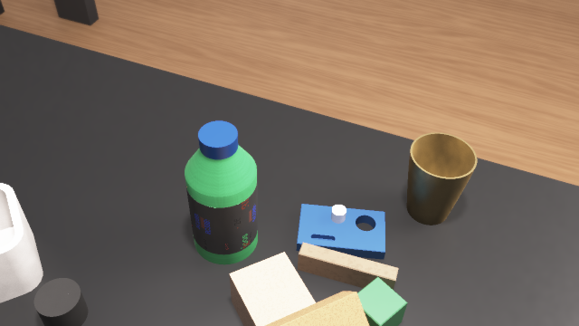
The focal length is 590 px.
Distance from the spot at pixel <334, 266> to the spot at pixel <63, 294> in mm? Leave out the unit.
219
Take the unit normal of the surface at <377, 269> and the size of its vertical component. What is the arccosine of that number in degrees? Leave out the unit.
1
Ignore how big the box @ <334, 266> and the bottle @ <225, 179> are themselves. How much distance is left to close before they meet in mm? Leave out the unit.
43
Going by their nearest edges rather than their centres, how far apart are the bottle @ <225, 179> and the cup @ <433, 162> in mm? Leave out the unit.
138
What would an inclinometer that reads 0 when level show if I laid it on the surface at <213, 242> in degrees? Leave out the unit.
90
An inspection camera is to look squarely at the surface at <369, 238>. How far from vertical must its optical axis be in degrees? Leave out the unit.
0
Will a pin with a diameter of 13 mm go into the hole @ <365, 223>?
Yep
